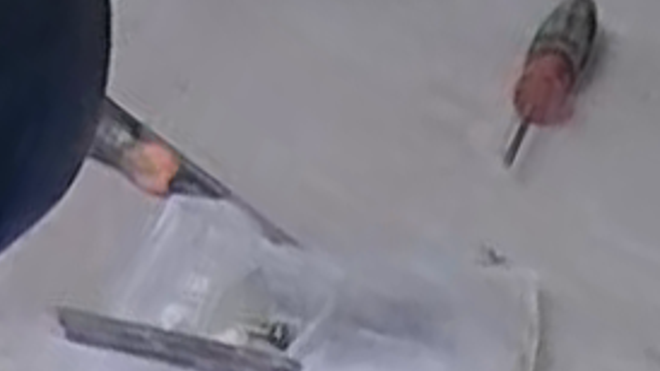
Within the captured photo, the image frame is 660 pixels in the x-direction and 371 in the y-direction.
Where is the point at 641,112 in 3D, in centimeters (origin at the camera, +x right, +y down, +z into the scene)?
(17.4, -4.1, 93.3)

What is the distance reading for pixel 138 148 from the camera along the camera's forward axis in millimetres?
849

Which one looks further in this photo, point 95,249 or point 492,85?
point 492,85

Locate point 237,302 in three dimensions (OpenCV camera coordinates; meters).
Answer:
(-0.044, 0.055, 0.779)

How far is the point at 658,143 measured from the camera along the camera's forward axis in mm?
899

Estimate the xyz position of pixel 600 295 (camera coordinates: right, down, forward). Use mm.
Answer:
(131, 53, 803)

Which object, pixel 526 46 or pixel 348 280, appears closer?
pixel 348 280

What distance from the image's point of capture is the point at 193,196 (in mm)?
810

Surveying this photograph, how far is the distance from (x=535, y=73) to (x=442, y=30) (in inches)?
4.16

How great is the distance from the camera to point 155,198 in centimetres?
83.5

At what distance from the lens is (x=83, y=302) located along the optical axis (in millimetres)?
802

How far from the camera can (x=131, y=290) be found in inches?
31.75

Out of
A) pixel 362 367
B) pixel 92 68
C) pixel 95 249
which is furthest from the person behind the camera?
pixel 95 249

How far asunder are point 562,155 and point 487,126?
0.04 meters

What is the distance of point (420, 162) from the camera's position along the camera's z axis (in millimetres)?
905

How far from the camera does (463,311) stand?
0.76m

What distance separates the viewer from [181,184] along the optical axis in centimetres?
83.6

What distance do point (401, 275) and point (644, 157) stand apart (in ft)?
0.61

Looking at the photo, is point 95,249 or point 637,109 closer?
point 95,249

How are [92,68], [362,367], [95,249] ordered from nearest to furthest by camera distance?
[92,68] < [362,367] < [95,249]

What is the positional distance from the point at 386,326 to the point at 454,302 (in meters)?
0.03

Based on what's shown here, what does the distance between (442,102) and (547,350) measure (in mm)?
215

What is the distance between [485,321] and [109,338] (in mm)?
174
